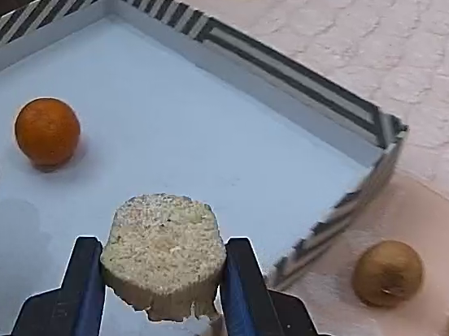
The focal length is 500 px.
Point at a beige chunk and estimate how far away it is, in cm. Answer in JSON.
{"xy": [164, 252], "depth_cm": 11.2}
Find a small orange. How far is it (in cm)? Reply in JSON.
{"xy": [47, 131], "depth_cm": 23.3}
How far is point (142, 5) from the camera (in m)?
0.318
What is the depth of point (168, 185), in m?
0.236
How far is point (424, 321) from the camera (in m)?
0.173
